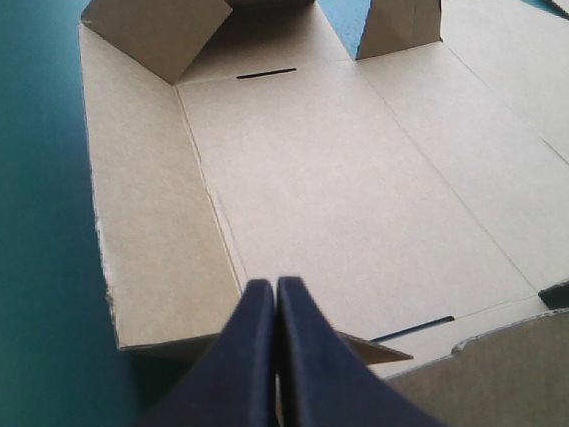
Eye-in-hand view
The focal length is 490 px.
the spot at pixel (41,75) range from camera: 45 centimeters
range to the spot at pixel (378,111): 44 centimeters
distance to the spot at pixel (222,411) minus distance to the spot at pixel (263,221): -28 centimeters
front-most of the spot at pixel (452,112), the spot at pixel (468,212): the spot at pixel (468,212)
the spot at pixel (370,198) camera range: 37 centimeters
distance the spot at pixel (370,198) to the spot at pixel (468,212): 7 centimeters
